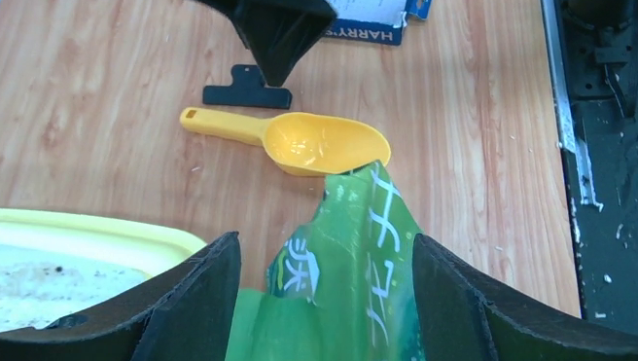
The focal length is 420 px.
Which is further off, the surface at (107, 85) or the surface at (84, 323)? I'd go with the surface at (107, 85).
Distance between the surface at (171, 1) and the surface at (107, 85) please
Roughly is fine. Roughly 5 inches in a straight line.
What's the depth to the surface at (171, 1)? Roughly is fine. It's roughly 21 inches from the lens.
